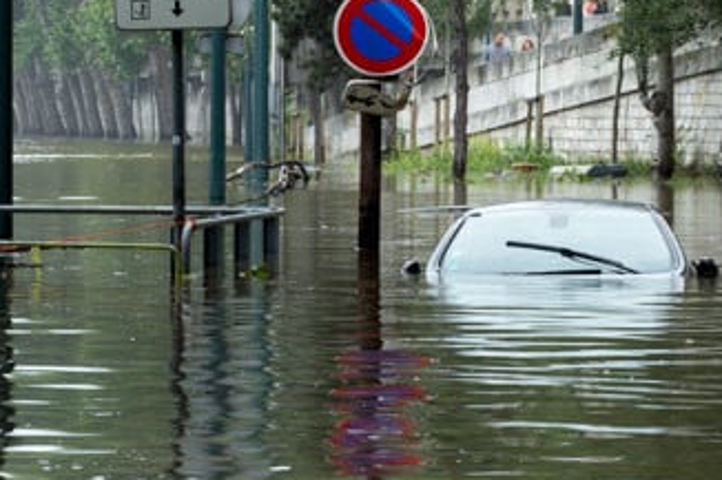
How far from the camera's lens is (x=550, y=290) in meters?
23.2

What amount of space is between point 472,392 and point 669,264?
28.2 ft

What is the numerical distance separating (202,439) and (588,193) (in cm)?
4535

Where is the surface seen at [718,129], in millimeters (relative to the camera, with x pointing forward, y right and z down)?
(73373, 7911, -2446)

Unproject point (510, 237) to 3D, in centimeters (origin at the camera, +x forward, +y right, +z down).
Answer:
(2464, 111, -2)

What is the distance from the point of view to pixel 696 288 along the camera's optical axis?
25.5 meters

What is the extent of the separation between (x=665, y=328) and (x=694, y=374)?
350 centimetres

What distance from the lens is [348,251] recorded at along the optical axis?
33391 millimetres

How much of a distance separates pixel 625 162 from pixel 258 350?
57.0 metres

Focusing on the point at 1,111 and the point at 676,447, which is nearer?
the point at 676,447

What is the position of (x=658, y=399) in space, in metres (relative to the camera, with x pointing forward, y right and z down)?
(15.44, 1.39, 0.74)

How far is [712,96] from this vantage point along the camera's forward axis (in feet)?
244

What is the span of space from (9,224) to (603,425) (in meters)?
15.0

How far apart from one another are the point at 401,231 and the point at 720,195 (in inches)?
651

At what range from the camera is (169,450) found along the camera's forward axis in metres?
13.0

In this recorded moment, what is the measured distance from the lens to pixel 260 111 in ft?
219

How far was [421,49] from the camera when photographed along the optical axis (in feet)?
86.9

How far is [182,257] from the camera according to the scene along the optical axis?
2560 centimetres

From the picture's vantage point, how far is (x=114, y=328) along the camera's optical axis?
2102 cm
